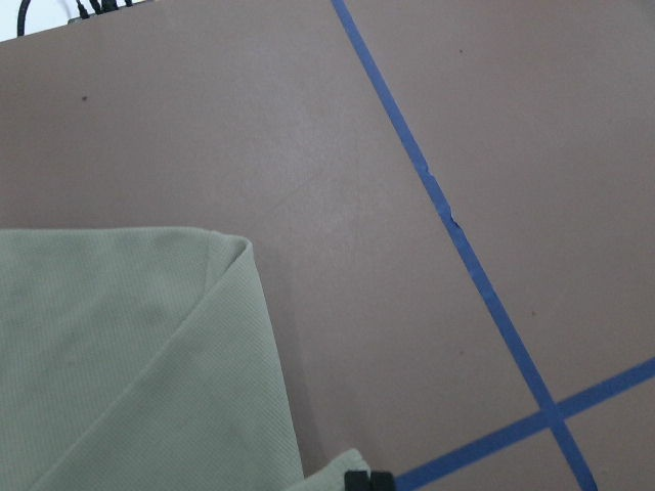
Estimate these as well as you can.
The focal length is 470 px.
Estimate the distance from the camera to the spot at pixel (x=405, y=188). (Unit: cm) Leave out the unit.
33.5

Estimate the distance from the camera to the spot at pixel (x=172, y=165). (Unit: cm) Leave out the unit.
33.5

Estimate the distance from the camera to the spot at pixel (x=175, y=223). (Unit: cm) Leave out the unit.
31.9

